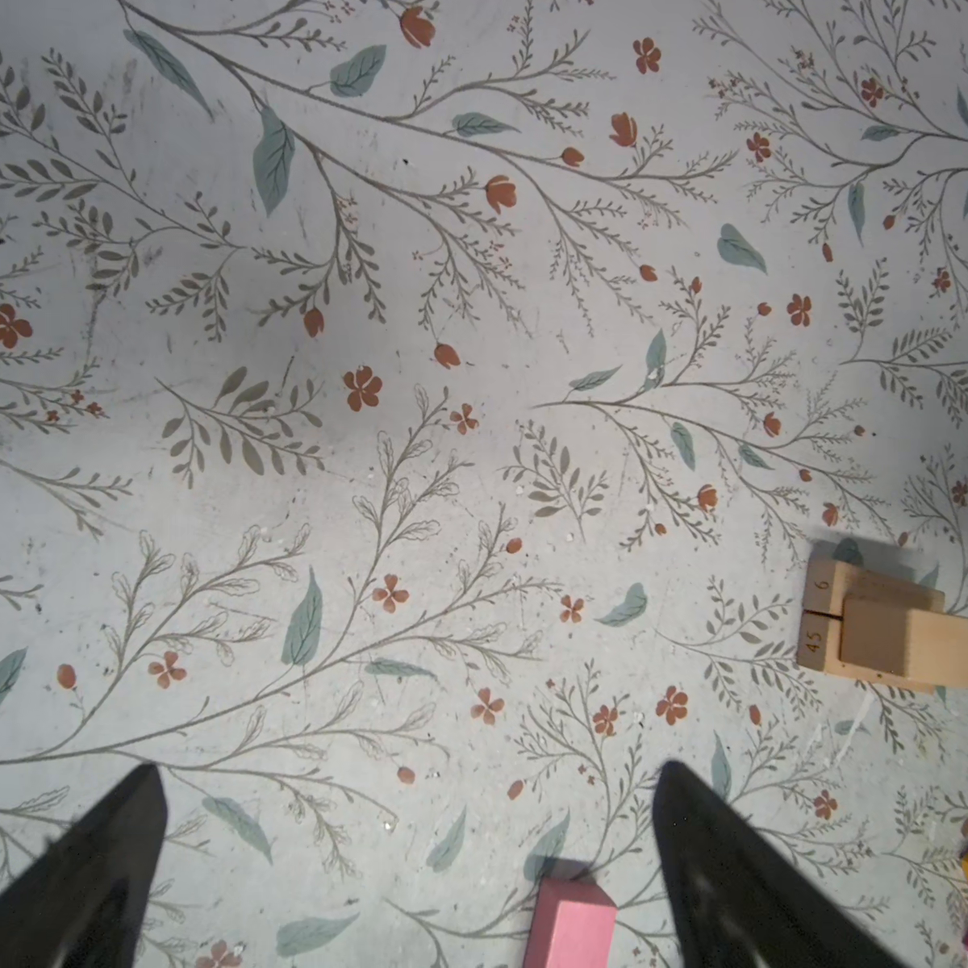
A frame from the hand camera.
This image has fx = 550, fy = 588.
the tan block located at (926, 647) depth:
24 cm
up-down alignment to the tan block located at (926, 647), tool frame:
8 cm down
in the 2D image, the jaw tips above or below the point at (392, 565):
below
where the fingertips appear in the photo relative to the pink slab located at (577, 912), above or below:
above
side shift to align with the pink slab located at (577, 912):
7 cm to the right
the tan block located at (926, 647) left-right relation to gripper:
right
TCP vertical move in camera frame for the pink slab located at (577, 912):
down
